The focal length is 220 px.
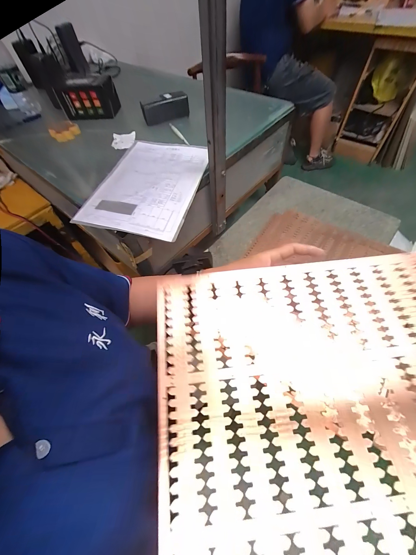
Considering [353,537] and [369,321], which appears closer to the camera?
[353,537]

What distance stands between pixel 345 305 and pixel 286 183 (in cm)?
66.2

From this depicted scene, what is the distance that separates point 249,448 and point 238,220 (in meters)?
0.633

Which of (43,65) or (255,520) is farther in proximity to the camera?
(43,65)

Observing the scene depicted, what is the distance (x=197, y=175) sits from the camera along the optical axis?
481mm

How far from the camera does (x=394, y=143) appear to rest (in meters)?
1.422

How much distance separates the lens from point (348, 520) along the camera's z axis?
0.608 ft

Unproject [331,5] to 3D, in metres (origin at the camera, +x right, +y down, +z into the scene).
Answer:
(0.712, -1.574, 1.287)

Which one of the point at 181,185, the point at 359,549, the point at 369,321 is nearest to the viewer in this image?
the point at 359,549

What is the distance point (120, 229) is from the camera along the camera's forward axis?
42.2 cm

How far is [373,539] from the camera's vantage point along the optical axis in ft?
0.590

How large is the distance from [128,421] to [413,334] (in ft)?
1.107

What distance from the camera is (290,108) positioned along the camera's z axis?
2.086 feet

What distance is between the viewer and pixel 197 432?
0.219m

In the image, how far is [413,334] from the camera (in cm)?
26.5

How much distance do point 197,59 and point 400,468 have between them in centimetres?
139.5

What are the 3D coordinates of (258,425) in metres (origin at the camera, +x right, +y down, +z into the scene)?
(0.050, 0.146, 0.221)

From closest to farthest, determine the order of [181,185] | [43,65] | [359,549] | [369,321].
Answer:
[359,549] → [369,321] → [181,185] → [43,65]

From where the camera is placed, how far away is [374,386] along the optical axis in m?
0.239

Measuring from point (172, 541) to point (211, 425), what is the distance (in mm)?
84

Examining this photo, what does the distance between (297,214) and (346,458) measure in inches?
26.27

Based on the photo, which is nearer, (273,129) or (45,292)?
(45,292)

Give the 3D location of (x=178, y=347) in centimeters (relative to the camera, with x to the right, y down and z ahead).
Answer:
(-3.4, 8.2, 26.0)
